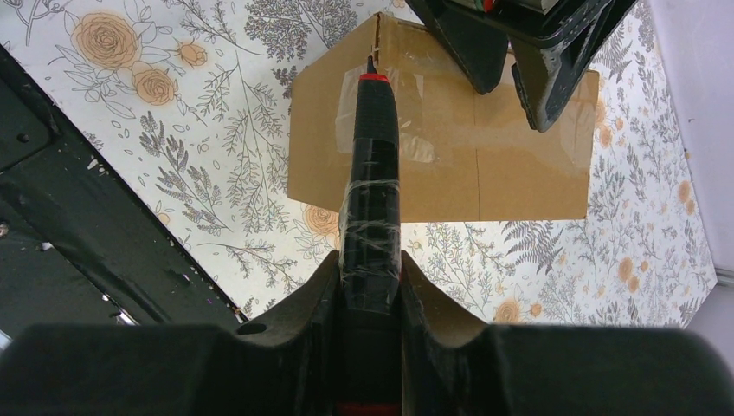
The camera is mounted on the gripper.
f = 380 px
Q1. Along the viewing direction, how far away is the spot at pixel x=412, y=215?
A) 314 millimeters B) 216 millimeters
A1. B

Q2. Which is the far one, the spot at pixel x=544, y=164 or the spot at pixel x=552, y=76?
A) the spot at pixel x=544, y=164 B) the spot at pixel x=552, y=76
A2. A

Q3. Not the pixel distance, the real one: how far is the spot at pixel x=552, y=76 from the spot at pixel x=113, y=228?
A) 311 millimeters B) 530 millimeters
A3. A

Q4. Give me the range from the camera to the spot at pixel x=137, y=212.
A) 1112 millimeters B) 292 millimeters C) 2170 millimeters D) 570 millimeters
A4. B

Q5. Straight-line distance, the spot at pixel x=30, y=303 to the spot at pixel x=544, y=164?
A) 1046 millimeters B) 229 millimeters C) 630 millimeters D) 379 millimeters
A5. D

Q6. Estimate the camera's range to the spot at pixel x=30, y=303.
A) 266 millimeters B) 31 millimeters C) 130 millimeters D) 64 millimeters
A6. A

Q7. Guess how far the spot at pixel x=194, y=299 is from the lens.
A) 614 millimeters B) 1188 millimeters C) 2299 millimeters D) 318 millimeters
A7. D

